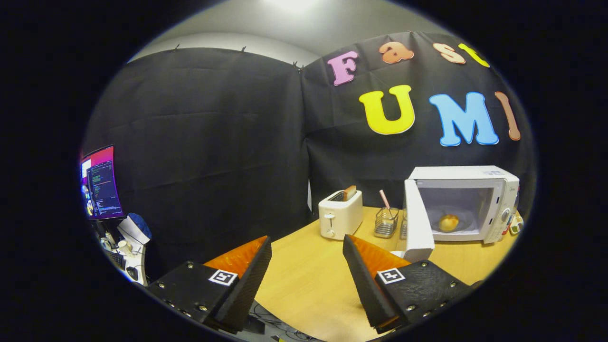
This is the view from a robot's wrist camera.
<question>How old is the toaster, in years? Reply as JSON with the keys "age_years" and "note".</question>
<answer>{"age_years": null, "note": "The toaster's age can't be told from the photo."}</answer>
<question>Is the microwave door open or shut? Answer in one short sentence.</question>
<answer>The microwave door is open.</answer>
<question>How far back from the lens is the cream two-slot toaster at <340, 214>, in cm?</question>
<answer>48.7 centimetres</answer>
<question>how about the pale wooden tabletop at <308, 280>, is it farther than 13 centimetres from the camera</question>
<answer>yes</answer>
<question>Find the depth of the pink utensil at <384, 198>. (Unit: cm)</question>
<answer>57.3 centimetres</answer>
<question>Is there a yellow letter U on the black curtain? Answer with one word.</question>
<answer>Yes</answer>
